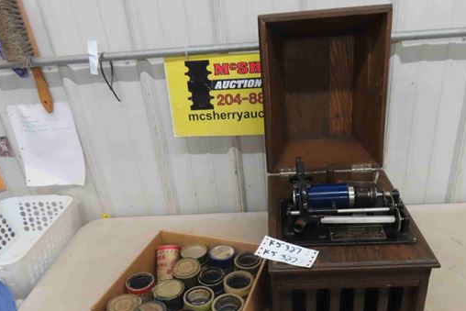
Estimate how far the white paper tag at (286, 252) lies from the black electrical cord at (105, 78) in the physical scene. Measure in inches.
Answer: 24.5in
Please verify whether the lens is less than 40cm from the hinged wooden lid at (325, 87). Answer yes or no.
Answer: no
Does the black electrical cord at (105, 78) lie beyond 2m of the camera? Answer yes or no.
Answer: no
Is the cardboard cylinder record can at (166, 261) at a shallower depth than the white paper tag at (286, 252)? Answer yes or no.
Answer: no
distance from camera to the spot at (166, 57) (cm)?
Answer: Its depth is about 101.9cm.
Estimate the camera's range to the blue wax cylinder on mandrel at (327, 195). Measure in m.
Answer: I'd estimate 0.801m.
